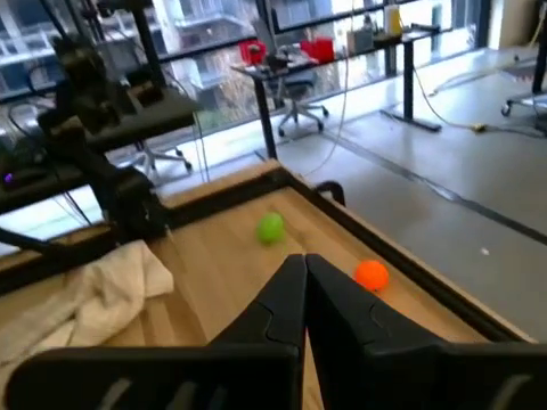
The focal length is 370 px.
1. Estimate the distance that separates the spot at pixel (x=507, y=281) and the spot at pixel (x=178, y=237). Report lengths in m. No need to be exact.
1.54m
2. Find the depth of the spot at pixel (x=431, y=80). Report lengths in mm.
4201mm
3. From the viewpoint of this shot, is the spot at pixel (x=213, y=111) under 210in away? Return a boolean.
true
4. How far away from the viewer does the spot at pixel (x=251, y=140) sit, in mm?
3569mm
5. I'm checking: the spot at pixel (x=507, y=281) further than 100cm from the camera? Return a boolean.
true
